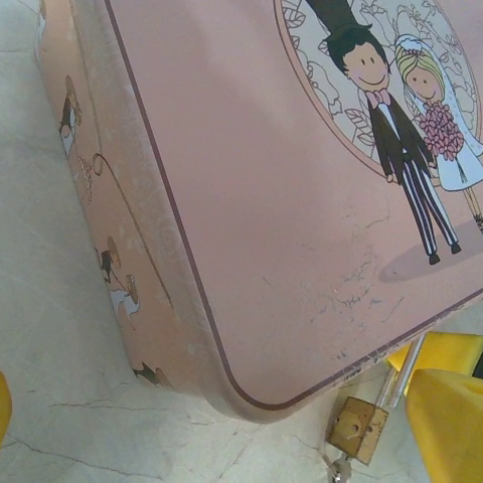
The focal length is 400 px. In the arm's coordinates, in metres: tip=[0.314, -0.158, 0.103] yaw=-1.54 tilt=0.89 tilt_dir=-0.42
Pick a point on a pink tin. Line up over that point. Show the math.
Pink tin: at (291, 201)
Going straight down, the gripper lands at: (197, 391)
Offset right in the picture ≈ 0.028 m
Offset up in the picture ≈ 0.053 m
Picture right, in the arm's axes = (cos(yaw), sin(yaw)) = (cos(-1.54), sin(-1.54)) = (0.031, -1.000)
Picture up, in the arm's axes = (-sin(yaw), cos(yaw)) = (1.000, 0.031)
Move = offset right × picture right + offset up × picture up = 0.028 × (0.031, -1.000) + 0.053 × (1.000, 0.031) = (0.054, -0.026) m
Goal = tip + move = (0.314, -0.158) + (0.054, -0.026) = (0.368, -0.184) m
Distance to move = √(0.054² + (-0.026)²) = 0.060 m
Lined up to begin with (within 0.02 m)? 0.060 ≥ 0.02, so no
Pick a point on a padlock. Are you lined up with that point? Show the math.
Padlock: at (358, 428)
Going straight down, the gripper lands at: (197, 391)
Offset right in the picture ≈ 0.120 m
Offset up in the picture ≈ -0.023 m
Picture right, in the arm's axes = (cos(yaw), sin(yaw)) = (cos(-1.54), sin(-1.54)) = (0.031, -1.000)
Picture up, in the arm's axes = (-sin(yaw), cos(yaw)) = (1.000, 0.031)
Move = offset right × picture right + offset up × picture up = 0.120 × (0.031, -1.000) + (-0.023) × (1.000, 0.031) = (-0.019, -0.121) m
Goal = tip + move = (0.314, -0.158) + (-0.019, -0.121) = (0.295, -0.279) m
Distance to move = √((-0.019)² + (-0.121)²) = 0.122 m
Lined up (within 0.02 m)? 0.122 ≥ 0.02, so no
